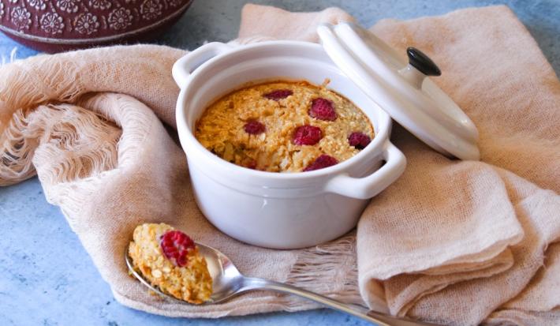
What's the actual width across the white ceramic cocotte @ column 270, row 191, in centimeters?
9.4 centimeters
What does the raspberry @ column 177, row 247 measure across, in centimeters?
1.7 centimeters
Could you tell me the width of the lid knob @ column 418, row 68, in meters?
0.020 meters
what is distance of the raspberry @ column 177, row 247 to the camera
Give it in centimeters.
49.3 centimeters
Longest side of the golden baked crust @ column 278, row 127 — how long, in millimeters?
86 millimeters
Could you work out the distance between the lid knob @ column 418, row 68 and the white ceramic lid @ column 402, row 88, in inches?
0.7 inches
